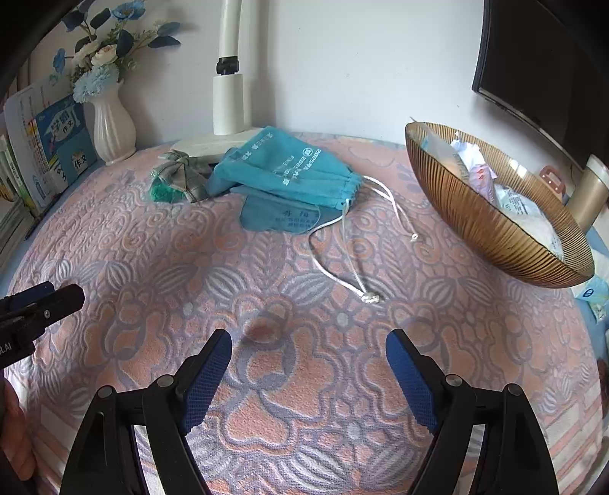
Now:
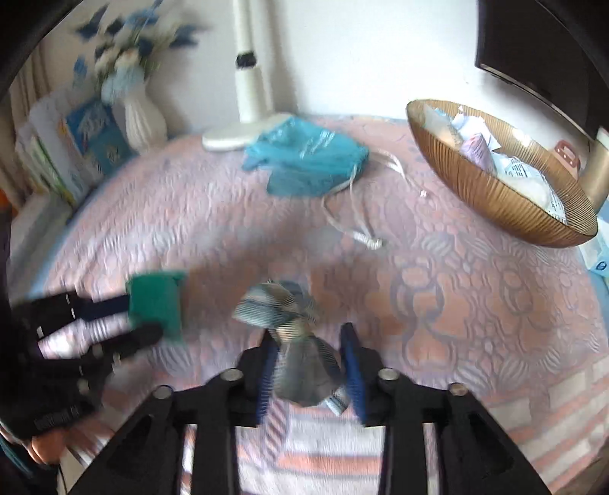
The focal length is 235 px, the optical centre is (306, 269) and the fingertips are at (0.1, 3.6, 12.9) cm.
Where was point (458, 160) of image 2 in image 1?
[467, 195]
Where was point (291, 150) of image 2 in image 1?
[268, 170]
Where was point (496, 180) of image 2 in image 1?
[505, 217]
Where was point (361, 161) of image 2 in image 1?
[353, 191]
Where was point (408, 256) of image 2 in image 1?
[410, 309]
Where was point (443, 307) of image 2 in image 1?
[449, 366]
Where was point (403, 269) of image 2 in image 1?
[405, 326]
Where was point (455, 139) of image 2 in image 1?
[461, 170]
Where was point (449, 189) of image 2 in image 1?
[446, 223]
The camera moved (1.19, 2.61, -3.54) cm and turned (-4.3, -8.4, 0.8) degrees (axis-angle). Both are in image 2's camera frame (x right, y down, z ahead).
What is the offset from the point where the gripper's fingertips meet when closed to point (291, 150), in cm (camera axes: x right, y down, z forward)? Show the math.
Same point in image 1: (268, 170)
Lens distortion: too large to triangulate
Depth by eye ≈ 23.0 cm
Right of the camera ≈ -1.7 cm
Down from the camera ≈ -12.8 cm
Offset = (right, down, depth) − fingertips = (-1.7, -12.8, 23.0) − (0.1, 3.6, 12.9) = (-1.8, -16.4, 10.1) cm
If I closed now, would that point be between the fingertips? no
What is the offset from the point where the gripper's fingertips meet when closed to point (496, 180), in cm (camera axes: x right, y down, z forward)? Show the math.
Same point in image 1: (505, 217)
Lens distortion: too large to triangulate
Depth by eye ≈ 11.6 cm
Right of the camera ≈ 13.4 cm
Down from the camera ≈ -6.3 cm
Offset = (right, down, depth) − fingertips = (13.4, -6.3, 11.6) − (0.1, 3.6, 12.9) = (13.3, -9.9, -1.3) cm
If I closed now, would that point be between the fingertips? no
